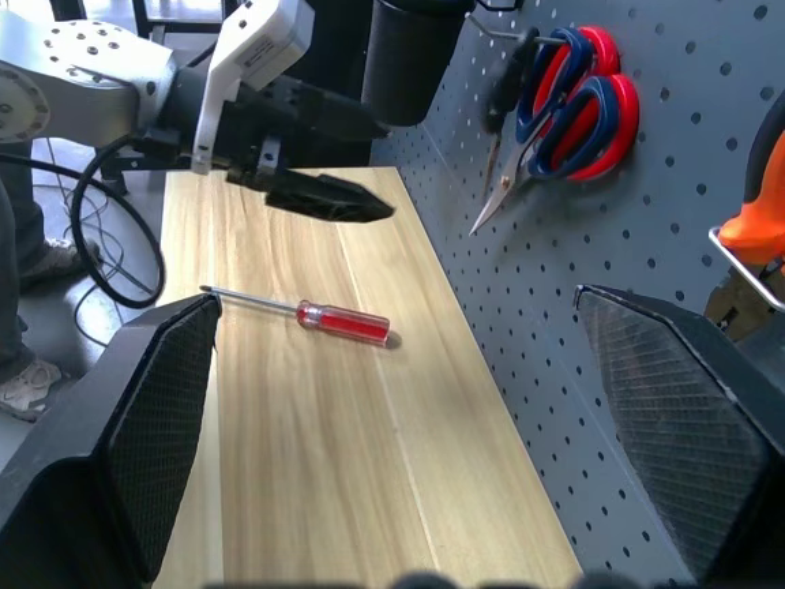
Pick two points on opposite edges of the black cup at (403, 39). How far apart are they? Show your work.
Actual span: about 6.9 cm
Endpoints: (369, 37), (455, 43)
Span in pixels = sqrt((455 - 369)^2 + (43 - 37)^2) = 86 px
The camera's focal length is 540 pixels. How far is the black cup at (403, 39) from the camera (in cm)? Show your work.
Distance from the camera = focal length * actual span / span in pixels = 540 * 6.9 / 86 = 43.3 cm
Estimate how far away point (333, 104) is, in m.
0.314
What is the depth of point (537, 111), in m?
0.335
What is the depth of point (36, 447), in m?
0.061
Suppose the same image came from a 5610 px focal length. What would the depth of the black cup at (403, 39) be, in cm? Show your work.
Distance from the camera = focal length * actual span / span in pixels = 5610 * 6.9 / 86 = 450.1 cm
